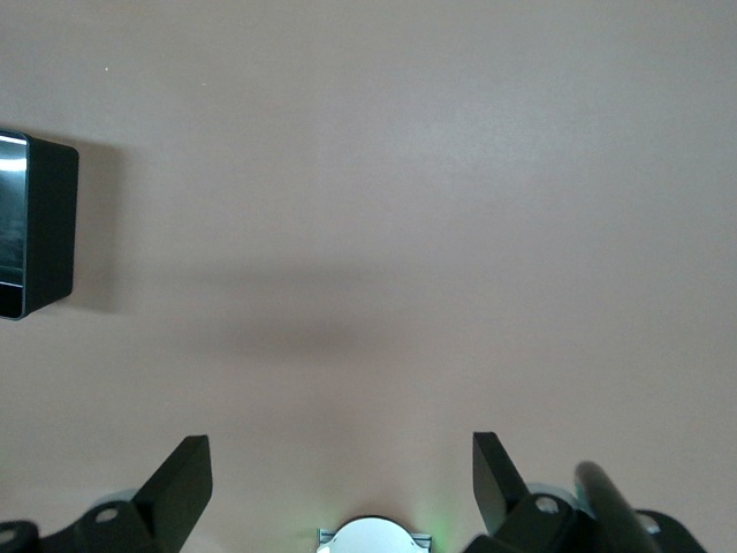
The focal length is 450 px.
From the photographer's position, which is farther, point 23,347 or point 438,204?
point 23,347

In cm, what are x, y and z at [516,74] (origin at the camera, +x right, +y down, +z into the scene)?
(19.2, -27.0, 58.6)

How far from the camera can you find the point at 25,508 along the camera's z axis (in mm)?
753

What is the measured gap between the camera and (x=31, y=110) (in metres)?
0.63

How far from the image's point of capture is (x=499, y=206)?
620 millimetres

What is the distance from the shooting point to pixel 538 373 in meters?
0.66

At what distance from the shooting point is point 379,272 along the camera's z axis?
64.6 cm

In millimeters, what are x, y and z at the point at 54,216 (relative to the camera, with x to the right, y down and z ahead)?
(-425, -84, 592)

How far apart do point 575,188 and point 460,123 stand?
0.596 feet

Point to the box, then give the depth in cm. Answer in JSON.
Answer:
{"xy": [35, 225], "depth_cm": 55.6}

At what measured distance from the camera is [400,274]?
0.65 meters

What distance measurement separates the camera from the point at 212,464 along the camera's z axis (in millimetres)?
719

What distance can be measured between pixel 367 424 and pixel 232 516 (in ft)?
0.94

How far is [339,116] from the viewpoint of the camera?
1.995 feet

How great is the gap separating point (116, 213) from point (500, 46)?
586mm

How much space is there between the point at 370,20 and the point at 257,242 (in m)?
0.34

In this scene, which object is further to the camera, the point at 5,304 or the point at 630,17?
the point at 5,304

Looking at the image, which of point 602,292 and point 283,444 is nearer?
point 602,292
